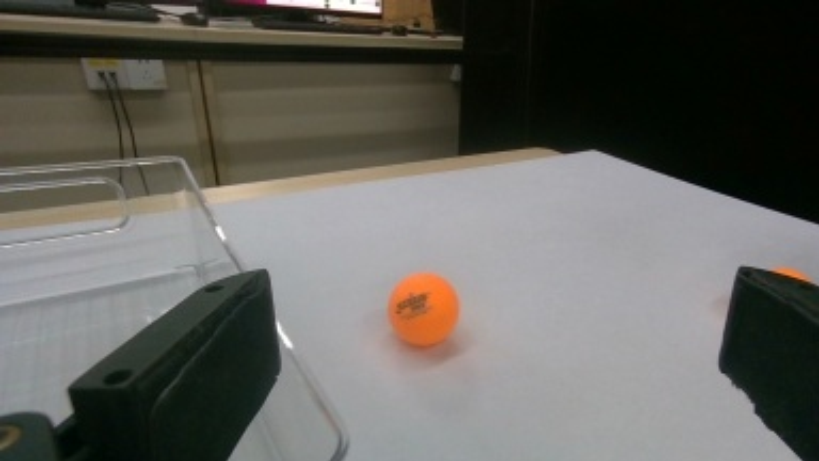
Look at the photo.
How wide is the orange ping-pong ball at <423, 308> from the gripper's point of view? 3.7 cm
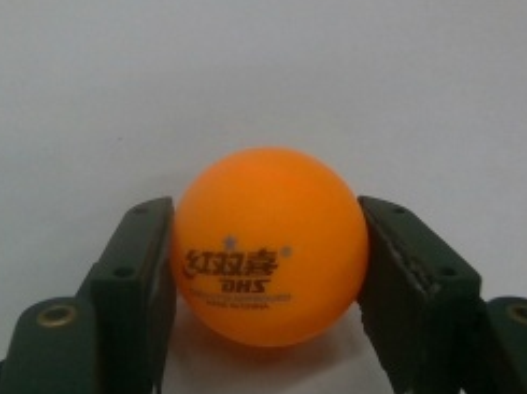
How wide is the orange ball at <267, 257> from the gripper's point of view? 3.2 cm
